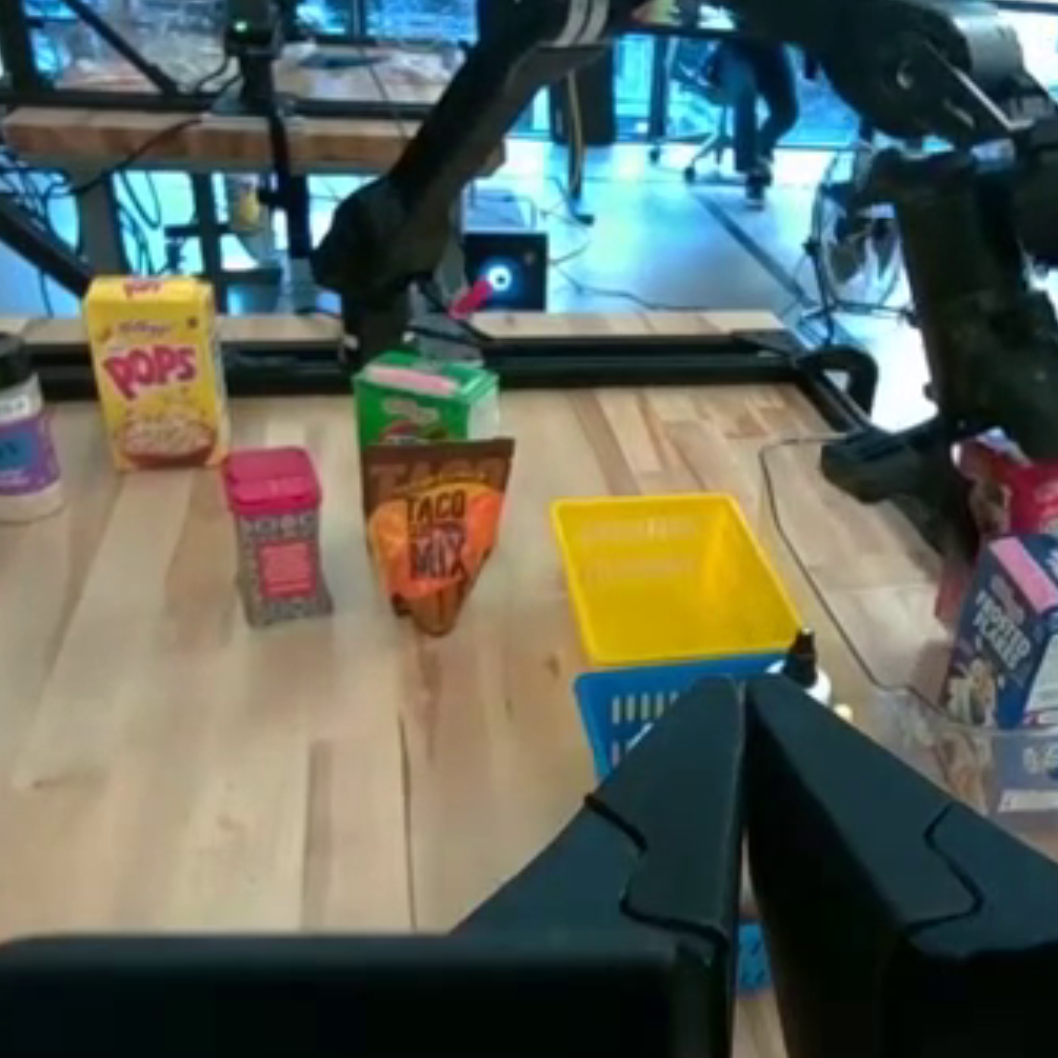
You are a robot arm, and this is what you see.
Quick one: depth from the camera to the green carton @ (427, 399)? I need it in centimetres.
57 centimetres.
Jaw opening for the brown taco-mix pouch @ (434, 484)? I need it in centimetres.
7 centimetres.
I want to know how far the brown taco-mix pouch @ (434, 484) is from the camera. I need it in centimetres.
55 centimetres.
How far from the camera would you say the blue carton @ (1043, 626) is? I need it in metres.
0.42 metres.
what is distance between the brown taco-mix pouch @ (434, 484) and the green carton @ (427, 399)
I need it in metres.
0.06 metres.
